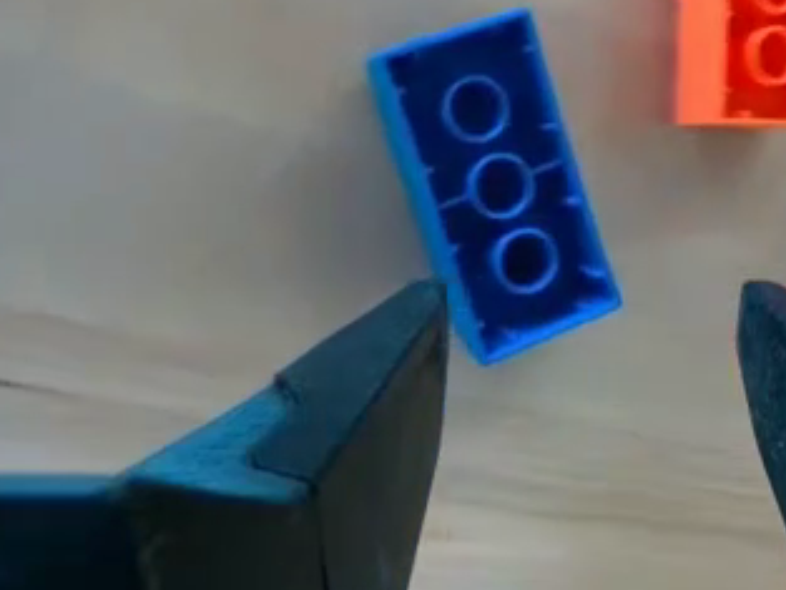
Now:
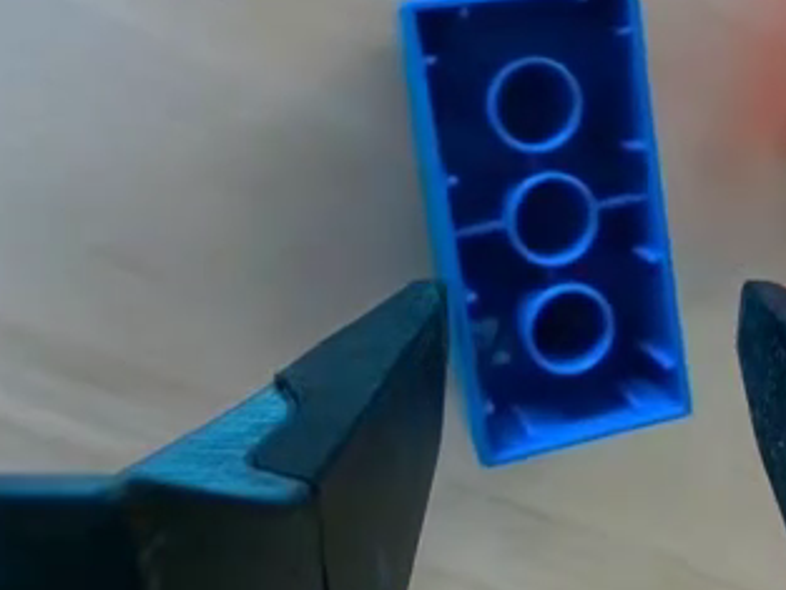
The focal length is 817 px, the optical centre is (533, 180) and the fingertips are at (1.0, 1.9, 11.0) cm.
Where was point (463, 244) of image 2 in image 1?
[443, 214]
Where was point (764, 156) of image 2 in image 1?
[642, 120]
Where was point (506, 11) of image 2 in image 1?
[445, 49]
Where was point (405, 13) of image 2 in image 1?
[375, 62]
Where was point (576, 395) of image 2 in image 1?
[539, 308]
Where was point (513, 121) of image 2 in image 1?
[463, 122]
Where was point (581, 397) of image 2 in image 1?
[543, 309]
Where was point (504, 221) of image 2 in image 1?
[468, 193]
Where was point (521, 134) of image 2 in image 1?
[470, 130]
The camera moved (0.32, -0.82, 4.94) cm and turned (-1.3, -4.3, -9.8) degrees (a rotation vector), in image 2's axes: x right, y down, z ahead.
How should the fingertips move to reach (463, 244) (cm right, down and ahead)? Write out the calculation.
In image 1: (443, 214)
Lens distortion: small
Corrected for the turn = (443, 214) rotated by (1.3, 4.3, 9.8) degrees = (502, 185)
Disparity in y = 185 - 244 = -59 px
Pixels from centre = 185 - 180 = 5 px
Depth = (focal length * move down - pixels from centre * move ahead) / disparity = (817 * (-0.82) - 5 * 4.94) / (-59) = (-669.94 - 24.7) / (-59) = -694.64 / (-59) = 11.8 cm
Right of the camera = (x - centre x) * depth / focal length = (463 - 533) * 11.8 / 817 = -1.0 cm
Down from the camera = (y - centre y) * depth / focal length = (244 - 180) * 11.8 / 817 = 0.9 cm
From the fingertips = (right, down, depth) - fingertips = (-1.0, 0.9, 11.8) - (1.0, 1.9, 11.0) = (-2.0, -1.0, 0.8) cm
Between the fingers? maybe
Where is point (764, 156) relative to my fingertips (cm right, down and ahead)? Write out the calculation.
In image 1: (642, 120)
Lens distortion: small
Corrected for the turn = (642, 120) rotated by (1.3, 4.3, 9.8) degrees = (716, 126)
Disparity in x = 716 - 764 = -48 px
Pixels from centre = 716 - 533 = 183 px
Depth = (focal length * move right - pixels from centre * move ahead) / disparity = (817 * 0.32 - 183 * 4.94) / (-48) = (261.44 - 904.02) / (-48) = -642.58 / (-48) = 13.4 cm
Right of the camera = (x - centre x) * depth / focal length = (764 - 533) * 13.4 / 817 = 3.8 cm
Down from the camera = (y - centre y) * depth / focal length = (156 - 180) * 13.4 / 817 = -0.4 cm
From the fingertips = (right, down, depth) - fingertips = (3.8, -0.4, 13.4) - (1.0, 1.9, 11.0) = (2.8, -2.3, 2.4) cm
Between the fingers? no
